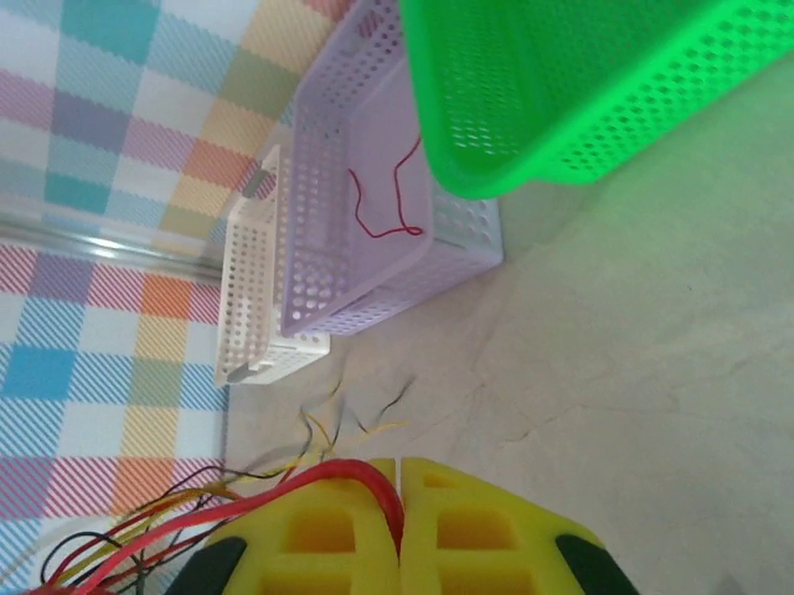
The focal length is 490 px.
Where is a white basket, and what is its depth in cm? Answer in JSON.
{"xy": [252, 366], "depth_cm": 57.4}
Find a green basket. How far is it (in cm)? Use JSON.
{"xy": [536, 89], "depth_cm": 37.4}
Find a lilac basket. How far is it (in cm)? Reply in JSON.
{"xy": [403, 272], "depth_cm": 36.0}
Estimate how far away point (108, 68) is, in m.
0.592
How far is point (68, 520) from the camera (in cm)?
72.5
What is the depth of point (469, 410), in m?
0.382
